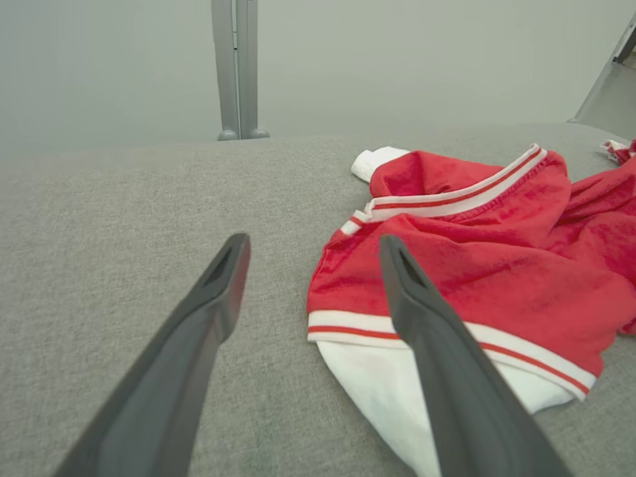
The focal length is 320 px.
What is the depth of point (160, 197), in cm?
26.1
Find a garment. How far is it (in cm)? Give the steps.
Location: (567, 264)
Endpoints: (468, 161), (588, 391)
Apparent span = √((588 − 468)² + (391 − 161)²) = 259 px
Physical span ≈ 15.7 cm
Depth = focal length × physical span / apparent span = 320 × 15.7 / 259 = 19.4 cm
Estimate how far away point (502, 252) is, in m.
0.183
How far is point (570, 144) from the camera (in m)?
0.440
